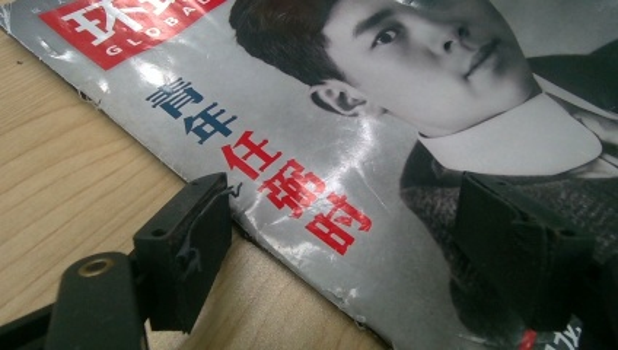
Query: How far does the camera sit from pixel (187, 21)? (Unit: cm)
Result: Close to 14.6 centimeters.
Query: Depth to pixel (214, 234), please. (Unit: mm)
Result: Its depth is about 79 millimeters.
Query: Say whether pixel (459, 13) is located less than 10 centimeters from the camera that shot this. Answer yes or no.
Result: no
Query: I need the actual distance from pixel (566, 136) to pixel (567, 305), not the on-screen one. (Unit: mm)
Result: Looks like 76 millimeters.
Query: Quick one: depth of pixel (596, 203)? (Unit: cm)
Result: 9.9 centimeters or so.
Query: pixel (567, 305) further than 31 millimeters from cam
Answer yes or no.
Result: yes
